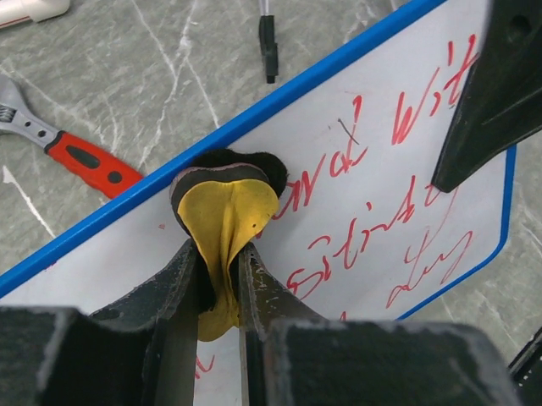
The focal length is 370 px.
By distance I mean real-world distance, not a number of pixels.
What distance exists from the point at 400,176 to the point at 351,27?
0.31 m

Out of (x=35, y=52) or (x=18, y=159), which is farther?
(x=35, y=52)

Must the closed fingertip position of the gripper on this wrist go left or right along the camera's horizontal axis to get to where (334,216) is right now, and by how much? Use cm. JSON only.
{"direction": "right", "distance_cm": 5.0}

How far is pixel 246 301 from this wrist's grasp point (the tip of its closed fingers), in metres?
0.06

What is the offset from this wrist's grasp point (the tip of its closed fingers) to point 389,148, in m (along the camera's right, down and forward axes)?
(0.072, -0.043, 0.021)

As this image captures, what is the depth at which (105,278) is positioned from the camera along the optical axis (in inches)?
5.73

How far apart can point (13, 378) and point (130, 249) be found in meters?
0.12

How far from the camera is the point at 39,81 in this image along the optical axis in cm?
37.7

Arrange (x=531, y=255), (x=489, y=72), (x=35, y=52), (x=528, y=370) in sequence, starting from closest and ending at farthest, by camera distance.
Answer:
(x=489, y=72), (x=528, y=370), (x=531, y=255), (x=35, y=52)

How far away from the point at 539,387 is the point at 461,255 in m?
0.14

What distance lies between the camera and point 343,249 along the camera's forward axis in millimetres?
197

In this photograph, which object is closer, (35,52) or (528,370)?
(528,370)

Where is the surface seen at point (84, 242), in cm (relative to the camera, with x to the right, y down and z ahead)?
(-7.1, 1.5, 13.2)

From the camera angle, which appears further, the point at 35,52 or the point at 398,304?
the point at 35,52

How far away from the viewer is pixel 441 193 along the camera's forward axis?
0.21 metres

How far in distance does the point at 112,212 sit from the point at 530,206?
37.1 centimetres

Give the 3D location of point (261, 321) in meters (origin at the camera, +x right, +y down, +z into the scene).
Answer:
(-0.002, 0.023, 0.071)

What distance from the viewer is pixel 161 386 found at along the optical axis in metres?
0.06

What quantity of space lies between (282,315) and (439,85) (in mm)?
130

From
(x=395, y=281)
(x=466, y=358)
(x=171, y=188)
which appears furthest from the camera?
(x=395, y=281)

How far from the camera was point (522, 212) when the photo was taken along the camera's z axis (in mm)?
352

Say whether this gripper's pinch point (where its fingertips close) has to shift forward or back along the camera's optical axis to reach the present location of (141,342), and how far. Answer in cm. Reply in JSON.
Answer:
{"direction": "back", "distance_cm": 10.0}

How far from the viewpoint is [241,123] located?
0.13 m

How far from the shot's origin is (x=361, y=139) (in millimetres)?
158

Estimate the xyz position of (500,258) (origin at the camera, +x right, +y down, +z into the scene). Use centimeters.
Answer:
(19.8, 4.8, 33.5)

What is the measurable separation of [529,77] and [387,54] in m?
0.07

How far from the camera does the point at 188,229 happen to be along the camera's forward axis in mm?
120
